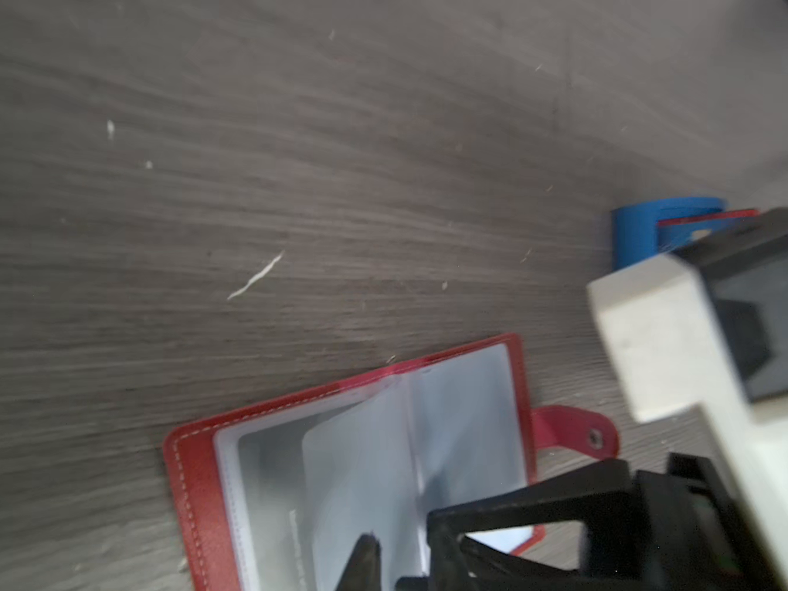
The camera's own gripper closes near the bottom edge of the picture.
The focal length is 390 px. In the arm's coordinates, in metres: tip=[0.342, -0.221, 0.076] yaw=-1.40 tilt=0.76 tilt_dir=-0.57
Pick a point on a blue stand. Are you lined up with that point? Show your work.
Blue stand: pixel (635, 234)
Going straight down, the gripper lands at: (310, 501)
Error right in the picture: about 0.198 m
Error up in the picture: about 0.121 m
Picture right, in the arm's axes = (cos(yaw), sin(yaw)) = (cos(-1.40), sin(-1.40)) = (0.170, -0.985)
Picture up, in the arm's axes = (-sin(yaw), cos(yaw)) = (0.985, 0.170)
Move = error right * picture right + error up * picture up = 0.198 * (0.170, -0.985) + 0.121 * (0.985, 0.170) = (0.153, -0.174) m
Goal = tip + move = (0.342, -0.221) + (0.153, -0.174) = (0.495, -0.395) m
Distance to move = sqrt(0.153^2 + (-0.174)^2) = 0.232 m
Lined up (within 0.02 m)? 0.232 >= 0.02, so no
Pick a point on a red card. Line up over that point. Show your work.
Red card: pixel (702, 217)
Going straight down, the gripper lands at: (310, 501)
Error right in the picture: about 0.221 m
Error up in the picture: about 0.127 m
Picture right, in the arm's axes = (cos(yaw), sin(yaw)) = (cos(-1.40), sin(-1.40)) = (0.170, -0.985)
Picture up, in the arm's axes = (-sin(yaw), cos(yaw)) = (0.985, 0.170)
Move = error right * picture right + error up * picture up = 0.221 * (0.170, -0.985) + 0.127 * (0.985, 0.170) = (0.163, -0.196) m
Goal = tip + move = (0.342, -0.221) + (0.163, -0.196) = (0.505, -0.417) m
Distance to move = sqrt(0.163^2 + (-0.196)^2) = 0.255 m
Lined up to begin with (within 0.02 m)? 0.255 >= 0.02, so no
